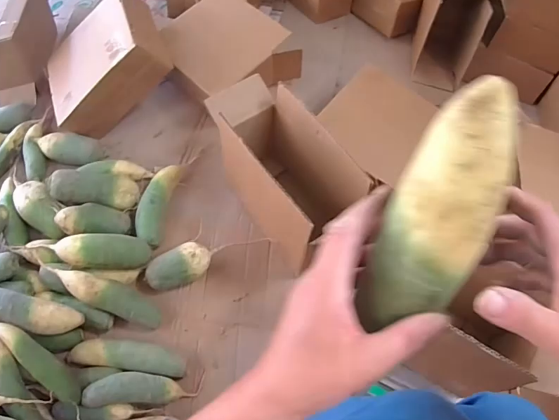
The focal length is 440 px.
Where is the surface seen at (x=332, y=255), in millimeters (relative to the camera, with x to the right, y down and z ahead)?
(30, 26, 244)

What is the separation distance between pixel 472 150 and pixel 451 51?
44.75 inches

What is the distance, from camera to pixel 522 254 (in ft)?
0.882

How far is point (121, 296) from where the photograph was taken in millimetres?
704

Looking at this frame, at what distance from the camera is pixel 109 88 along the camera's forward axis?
83.9 centimetres

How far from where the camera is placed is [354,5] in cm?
121.0

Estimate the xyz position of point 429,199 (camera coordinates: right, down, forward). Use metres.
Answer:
(0.079, -0.006, 0.220)

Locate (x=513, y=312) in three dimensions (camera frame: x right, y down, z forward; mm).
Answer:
(123, 54, 201)

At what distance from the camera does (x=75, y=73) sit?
84.4 cm

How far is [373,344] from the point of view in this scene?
23.4 centimetres

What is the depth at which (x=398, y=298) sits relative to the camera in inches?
9.54

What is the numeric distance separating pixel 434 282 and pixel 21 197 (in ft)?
2.704

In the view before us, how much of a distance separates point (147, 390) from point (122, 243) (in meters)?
0.262

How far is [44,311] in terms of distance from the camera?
25.81 inches

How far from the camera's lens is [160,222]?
828 mm
